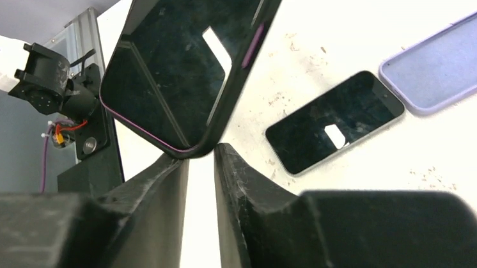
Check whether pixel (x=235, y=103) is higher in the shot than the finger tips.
yes
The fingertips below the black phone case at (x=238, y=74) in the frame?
yes
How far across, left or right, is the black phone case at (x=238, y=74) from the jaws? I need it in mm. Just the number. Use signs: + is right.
16
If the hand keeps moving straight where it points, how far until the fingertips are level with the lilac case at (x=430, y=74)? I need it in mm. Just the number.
145
